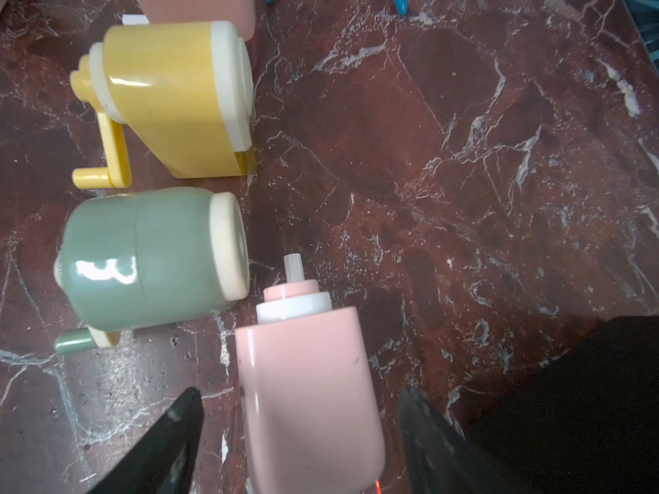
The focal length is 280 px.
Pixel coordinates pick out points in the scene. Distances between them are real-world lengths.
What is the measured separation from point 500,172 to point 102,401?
31.7 cm

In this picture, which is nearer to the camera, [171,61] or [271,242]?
[171,61]

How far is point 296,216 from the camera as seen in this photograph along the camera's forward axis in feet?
0.655

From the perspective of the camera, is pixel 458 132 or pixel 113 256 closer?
pixel 113 256

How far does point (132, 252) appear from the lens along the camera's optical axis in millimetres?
98

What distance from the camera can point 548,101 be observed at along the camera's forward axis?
254 millimetres

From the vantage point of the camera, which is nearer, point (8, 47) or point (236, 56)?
point (236, 56)

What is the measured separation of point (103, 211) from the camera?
3.97 inches

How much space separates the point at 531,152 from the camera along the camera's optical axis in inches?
9.49

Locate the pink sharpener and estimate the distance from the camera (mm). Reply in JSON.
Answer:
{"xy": [308, 355], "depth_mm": 109}

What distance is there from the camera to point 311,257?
19.6 centimetres

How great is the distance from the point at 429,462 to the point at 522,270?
0.601ft

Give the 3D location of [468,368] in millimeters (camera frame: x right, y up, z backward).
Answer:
(92, -76, -200)

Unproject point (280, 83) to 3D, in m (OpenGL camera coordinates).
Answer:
(-0.040, 0.122, -0.217)

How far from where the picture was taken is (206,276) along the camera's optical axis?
0.108 metres

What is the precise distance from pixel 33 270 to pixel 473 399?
0.303m

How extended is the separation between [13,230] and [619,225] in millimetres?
443

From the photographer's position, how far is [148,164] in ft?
0.620
